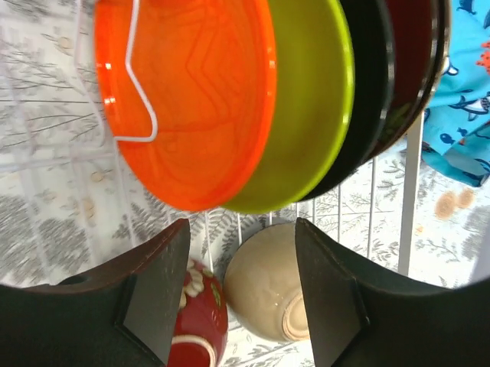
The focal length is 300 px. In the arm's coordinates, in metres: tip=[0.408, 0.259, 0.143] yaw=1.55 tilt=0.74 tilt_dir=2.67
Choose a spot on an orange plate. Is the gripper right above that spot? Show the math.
Orange plate: at (196, 164)
Going straight down, the gripper lands at: (228, 212)
Gap right in the image ~ -0.016 m
Gap up in the image ~ 0.028 m
Image right, in the arm's axes = (cos(yaw), sin(yaw)) = (cos(1.55), sin(1.55)) = (0.021, 1.000)
Image up, in the arm's axes = (-sin(yaw), cos(yaw)) = (-1.000, 0.021)
Move = gap right * image right + gap up * image up = -0.016 * (0.021, 1.000) + 0.028 * (-1.000, 0.021) = (-0.028, -0.015) m
Goal = tip + move = (0.408, 0.259) + (-0.028, -0.015) = (0.380, 0.244) m
Length of the move = sqrt((-0.028)**2 + (-0.015)**2) = 0.032 m
Lined up (within 0.02 m)? 0.032 >= 0.02, so no
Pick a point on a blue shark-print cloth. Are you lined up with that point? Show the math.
Blue shark-print cloth: at (456, 126)
Going straight down, the gripper lands at: (228, 212)
Gap right in the image ~ 0.260 m
Gap up in the image ~ 0.045 m
Image right, in the arm's axes = (cos(yaw), sin(yaw)) = (cos(1.55), sin(1.55)) = (0.021, 1.000)
Image up, in the arm's axes = (-sin(yaw), cos(yaw)) = (-1.000, 0.021)
Move = gap right * image right + gap up * image up = 0.260 * (0.021, 1.000) + 0.045 * (-1.000, 0.021) = (-0.040, 0.261) m
Goal = tip + move = (0.408, 0.259) + (-0.040, 0.261) = (0.368, 0.520) m
Length of the move = sqrt((-0.040)**2 + 0.261**2) = 0.264 m
Lined up (within 0.02 m)? 0.264 >= 0.02, so no
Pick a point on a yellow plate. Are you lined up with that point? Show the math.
Yellow plate: at (315, 53)
Going straight down, the gripper lands at: (228, 212)
Gap right in the image ~ 0.032 m
Gap up in the image ~ 0.080 m
Image right, in the arm's axes = (cos(yaw), sin(yaw)) = (cos(1.55), sin(1.55)) = (0.021, 1.000)
Image up, in the arm's axes = (-sin(yaw), cos(yaw)) = (-1.000, 0.021)
Move = gap right * image right + gap up * image up = 0.032 * (0.021, 1.000) + 0.080 * (-1.000, 0.021) = (-0.079, 0.034) m
Goal = tip + move = (0.408, 0.259) + (-0.079, 0.034) = (0.329, 0.293) m
Length of the move = sqrt((-0.079)**2 + 0.034**2) = 0.086 m
Lined up (within 0.02 m)? 0.086 >= 0.02, so no
